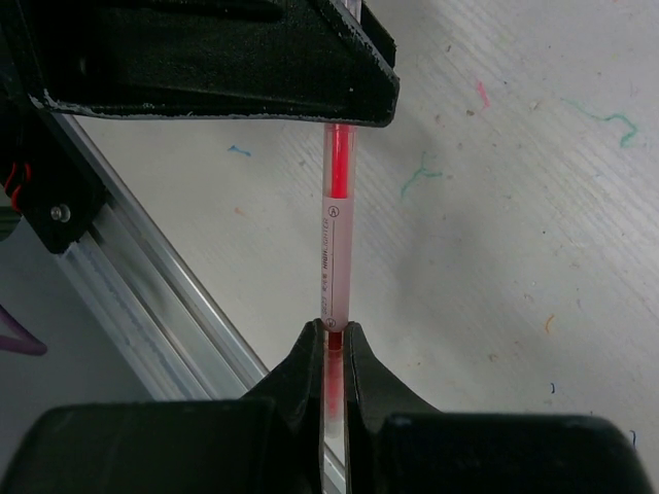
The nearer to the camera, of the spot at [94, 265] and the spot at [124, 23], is the spot at [124, 23].
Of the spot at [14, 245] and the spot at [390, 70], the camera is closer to the spot at [390, 70].
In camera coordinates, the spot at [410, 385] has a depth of twenty-two centimetres.
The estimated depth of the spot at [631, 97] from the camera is seventeen centimetres.
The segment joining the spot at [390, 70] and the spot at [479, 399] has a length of eighteen centimetres.
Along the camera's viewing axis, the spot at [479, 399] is twenty-one centimetres out.
